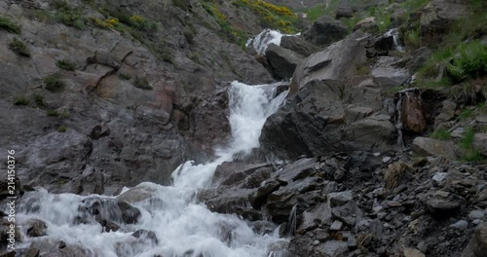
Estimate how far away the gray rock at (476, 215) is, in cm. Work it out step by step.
Endpoints: (468, 215), (485, 214)
Real size ~ 26.7 cm
Size in pixels = sqrt((485 - 468)**2 + (215 - 214)**2) = 17 px
Focal length ~ 430 px
Depth = focal length * real size / size in pixels = 430 * 26.7 / 17 = 675.4 cm
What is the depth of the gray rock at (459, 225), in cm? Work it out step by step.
Endpoints: (452, 223), (467, 228)
Real size ~ 24.3 cm
Size in pixels = sqrt((467 - 452)**2 + (228 - 223)**2) = 16 px
Depth = focal length * real size / size in pixels = 430 * 24.3 / 16 = 653.1 cm
